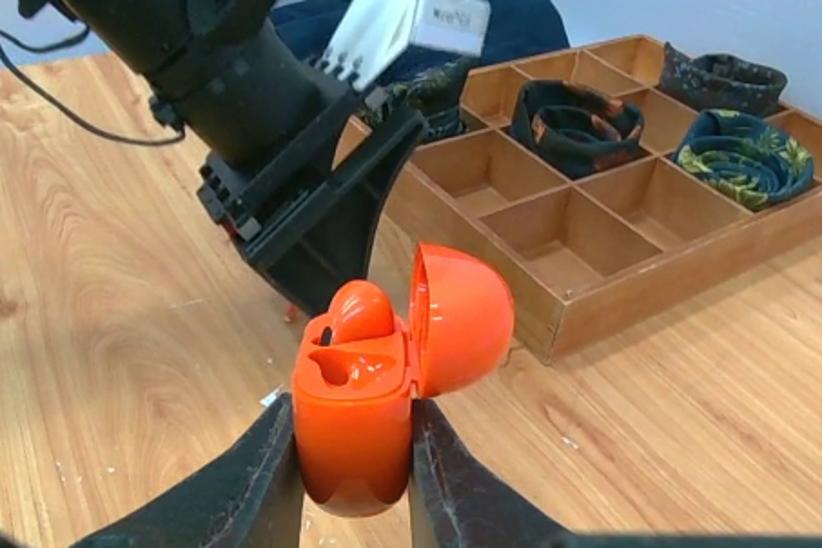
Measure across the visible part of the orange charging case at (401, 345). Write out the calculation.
Physical size: about 4.7 cm
Opposite edges: (303, 479), (468, 256)
Size in the image = sqrt((468 - 303)^2 + (479 - 256)^2) = 277 px
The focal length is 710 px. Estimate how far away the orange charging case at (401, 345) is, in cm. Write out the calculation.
Depth = focal length * physical size / size in the image = 710 * 4.7 / 277 = 12.0 cm
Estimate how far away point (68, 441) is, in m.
0.35
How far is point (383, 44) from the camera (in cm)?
30.8
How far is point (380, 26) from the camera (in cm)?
31.3
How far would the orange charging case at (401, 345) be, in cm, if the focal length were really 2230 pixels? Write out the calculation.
Depth = focal length * physical size / size in the image = 2230 * 4.7 / 277 = 37.8 cm
